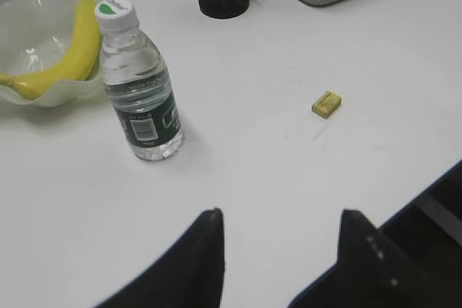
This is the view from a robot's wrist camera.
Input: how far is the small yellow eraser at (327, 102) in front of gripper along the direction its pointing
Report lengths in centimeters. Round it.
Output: About 37 centimeters, forward only.
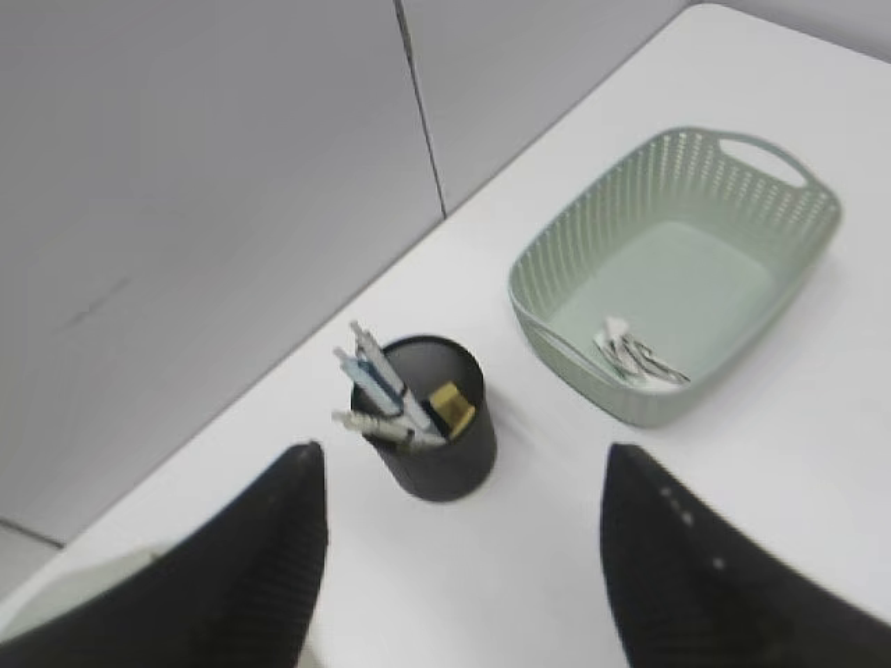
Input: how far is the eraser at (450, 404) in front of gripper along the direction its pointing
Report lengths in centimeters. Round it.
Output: About 28 centimeters, forward only.
